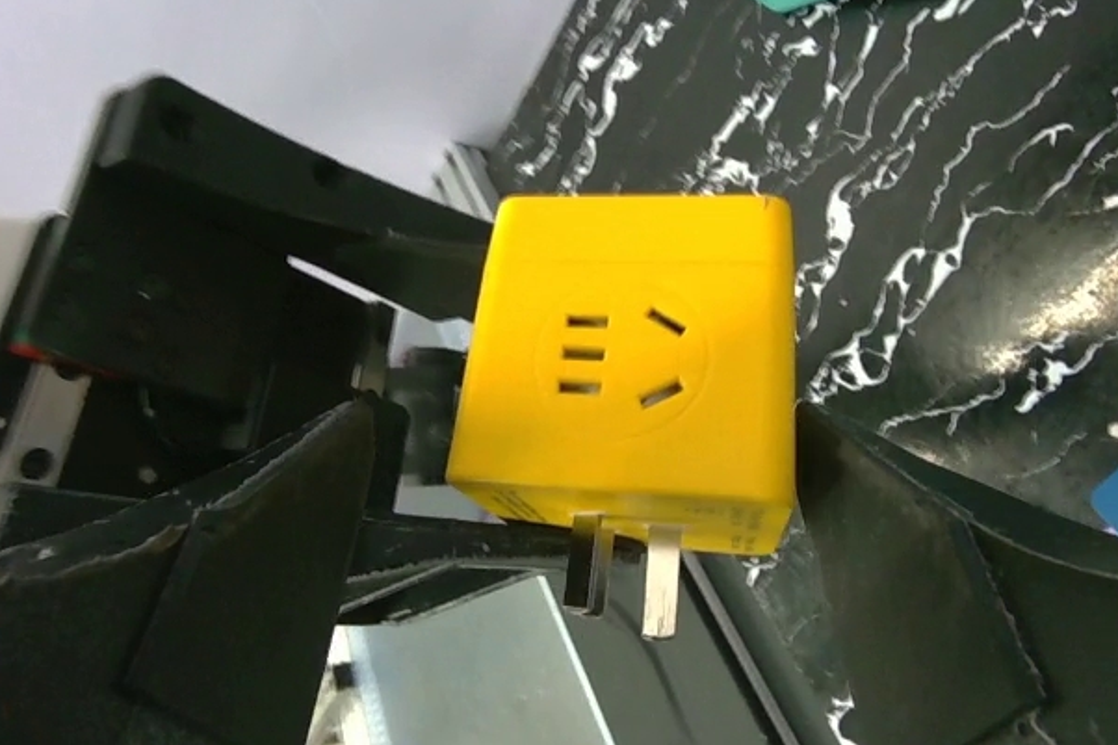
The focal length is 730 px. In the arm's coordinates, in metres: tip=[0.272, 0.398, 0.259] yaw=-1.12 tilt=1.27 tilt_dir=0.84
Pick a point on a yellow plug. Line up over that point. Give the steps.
Yellow plug: pixel (628, 391)
Going straight down, the gripper lands at: (1039, 446)
Offset right in the picture ≈ 0.027 m (measured parallel to the ground, though from here the point appears left of the landing spot)
Offset up in the picture ≈ 0.003 m
Picture right, in the arm's axes = (cos(yaw), sin(yaw)) = (cos(-1.12), sin(-1.12)) = (0.436, -0.900)
Picture up, in the arm's axes = (-sin(yaw), cos(yaw)) = (0.900, 0.436)
Move = offset right × picture right + offset up × picture up = 0.027 × (0.436, -0.900) + 0.003 × (0.900, 0.436) = (0.014, -0.023) m
Goal = tip + move = (0.272, 0.398) + (0.014, -0.023) = (0.286, 0.375) m
Length of the move = √(0.014² + (-0.023)²) = 0.027 m
Lined up before the move (within 0.02 m)? 0.027 ≥ 0.02, so no
